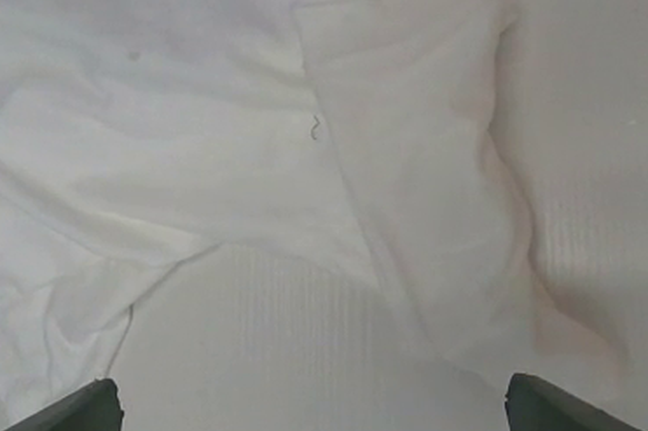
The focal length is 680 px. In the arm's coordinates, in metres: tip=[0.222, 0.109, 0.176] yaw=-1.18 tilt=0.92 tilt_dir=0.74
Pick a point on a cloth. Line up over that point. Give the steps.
Cloth: pixel (159, 81)
Going straight down, the gripper lands at: (459, 345)
Gap right in the image ~ -0.140 m
Gap up in the image ~ 0.123 m
Image right, in the arm's axes = (cos(yaw), sin(yaw)) = (cos(-1.18), sin(-1.18)) = (0.381, -0.925)
Image up, in the arm's axes = (-sin(yaw), cos(yaw)) = (0.925, 0.381)
Move = gap right * image right + gap up * image up = -0.140 * (0.381, -0.925) + 0.123 * (0.925, 0.381) = (0.060, 0.176) m
Goal = tip + move = (0.222, 0.109) + (0.060, 0.176) = (0.282, 0.285) m
Distance to move = sqrt(0.060**2 + 0.176**2) = 0.186 m
Lined up before moving (within 0.02 m)? 0.186 >= 0.02, so no
